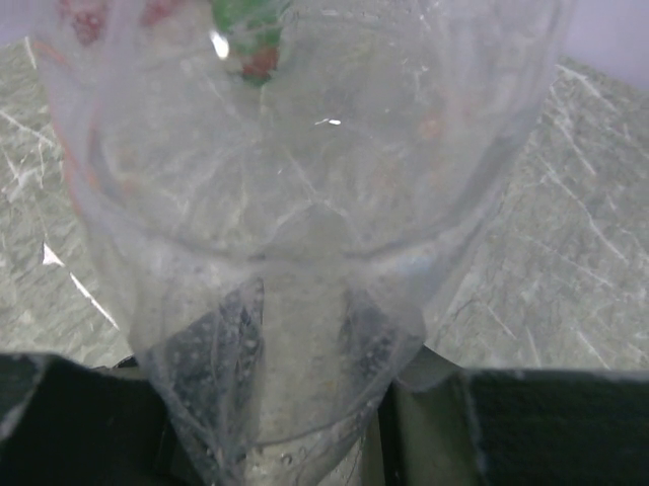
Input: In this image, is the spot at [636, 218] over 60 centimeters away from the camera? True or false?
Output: false
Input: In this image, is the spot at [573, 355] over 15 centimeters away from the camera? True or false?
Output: true
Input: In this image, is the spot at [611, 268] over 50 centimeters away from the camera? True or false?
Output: false
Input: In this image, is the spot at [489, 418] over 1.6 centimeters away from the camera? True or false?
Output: true
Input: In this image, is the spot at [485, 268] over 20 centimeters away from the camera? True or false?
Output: true
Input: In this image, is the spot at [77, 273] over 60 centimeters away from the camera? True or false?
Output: false
